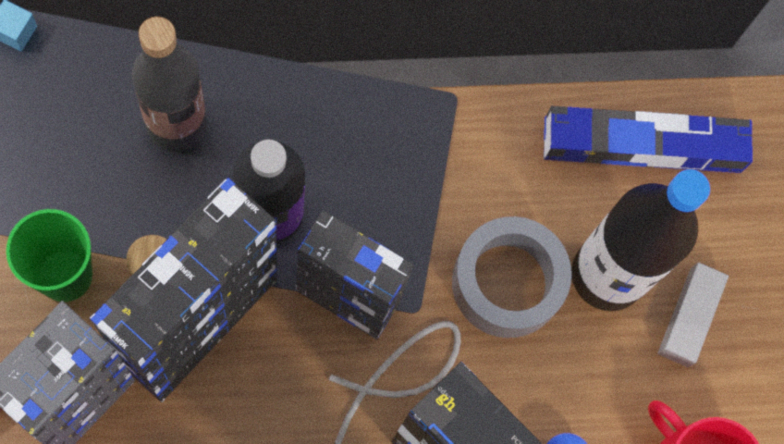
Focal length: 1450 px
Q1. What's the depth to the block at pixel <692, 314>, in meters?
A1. Around 1.40m.

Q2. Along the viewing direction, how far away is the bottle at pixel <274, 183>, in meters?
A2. About 1.27m.

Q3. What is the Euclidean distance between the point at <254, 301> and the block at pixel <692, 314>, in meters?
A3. ~0.42m

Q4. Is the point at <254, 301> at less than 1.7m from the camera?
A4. Yep.

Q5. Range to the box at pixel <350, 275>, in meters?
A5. The depth is 1.24m.

